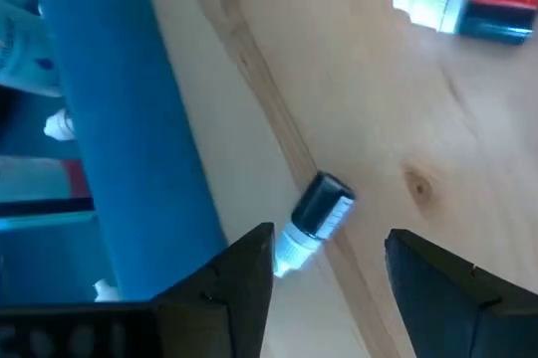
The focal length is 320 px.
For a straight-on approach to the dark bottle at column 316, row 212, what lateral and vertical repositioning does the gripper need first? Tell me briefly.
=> 0.2 inches left and 0.0 inches up, then it's aligned.
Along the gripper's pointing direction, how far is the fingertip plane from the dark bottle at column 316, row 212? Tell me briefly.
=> Approximately 0.8 inches.
